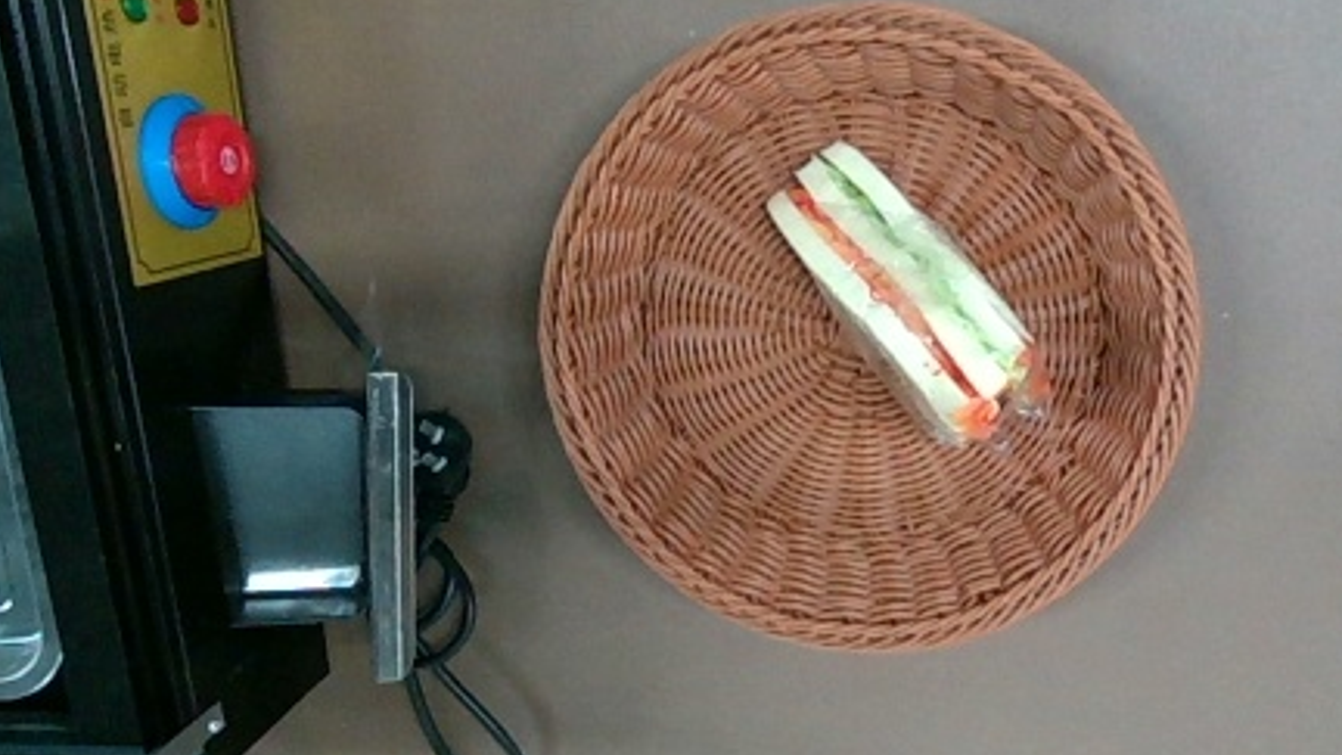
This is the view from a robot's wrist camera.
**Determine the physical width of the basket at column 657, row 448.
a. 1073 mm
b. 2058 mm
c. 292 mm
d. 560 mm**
c.

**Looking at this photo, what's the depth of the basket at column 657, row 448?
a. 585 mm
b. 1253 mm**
a.

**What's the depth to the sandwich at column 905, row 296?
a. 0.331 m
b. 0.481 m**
b.

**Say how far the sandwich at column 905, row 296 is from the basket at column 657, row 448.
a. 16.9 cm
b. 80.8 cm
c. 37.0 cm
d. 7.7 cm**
a.

